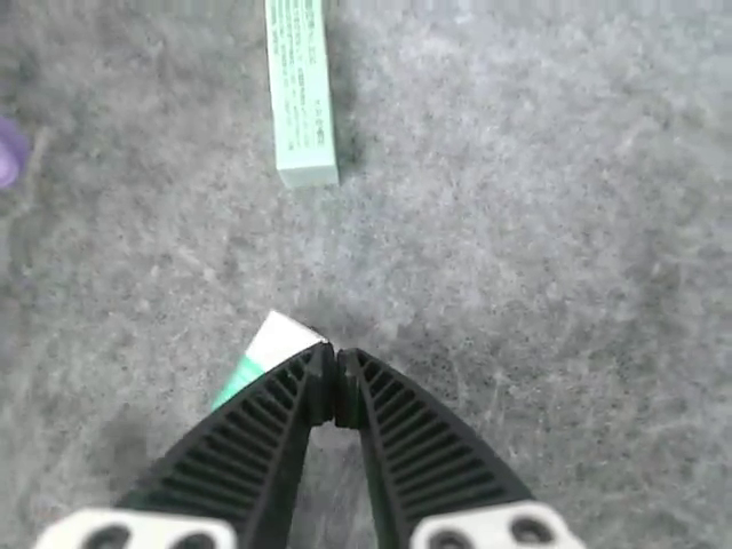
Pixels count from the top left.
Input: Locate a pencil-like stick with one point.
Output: No pencil-like stick in view, so I can't say.
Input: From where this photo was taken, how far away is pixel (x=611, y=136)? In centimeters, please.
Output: 15 centimetres
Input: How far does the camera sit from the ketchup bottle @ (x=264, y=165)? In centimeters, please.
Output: This image doesn't seem to have a ketchup bottle in it.
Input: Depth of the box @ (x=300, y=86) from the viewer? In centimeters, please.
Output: 14 centimetres
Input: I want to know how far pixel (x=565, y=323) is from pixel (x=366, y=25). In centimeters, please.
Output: 11 centimetres
